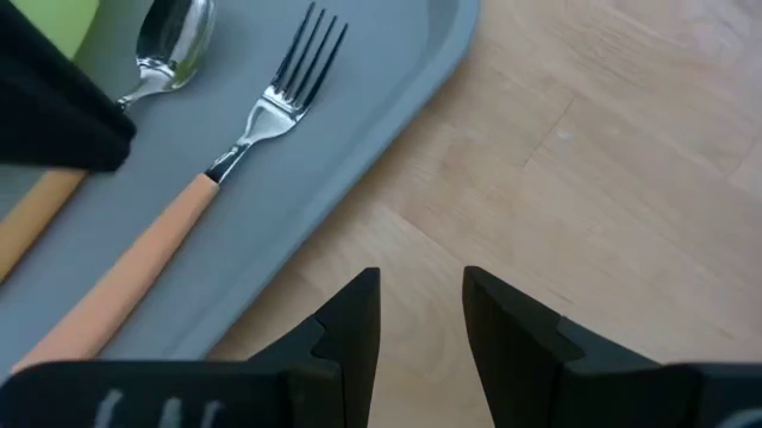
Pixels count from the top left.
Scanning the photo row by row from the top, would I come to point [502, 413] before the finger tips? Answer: No.
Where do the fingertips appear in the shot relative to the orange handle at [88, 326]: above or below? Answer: The fingertips appear above the orange handle at [88, 326] in the shot.
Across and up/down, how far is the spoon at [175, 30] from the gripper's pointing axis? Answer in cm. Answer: Go 10.9 centimeters left and 7.4 centimeters up.
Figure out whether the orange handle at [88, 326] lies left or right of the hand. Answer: Left, I think.
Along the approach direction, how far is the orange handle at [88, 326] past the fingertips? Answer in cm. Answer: 3.8 centimeters or so.
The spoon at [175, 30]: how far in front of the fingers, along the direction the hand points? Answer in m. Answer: Estimated 0.104 meters.
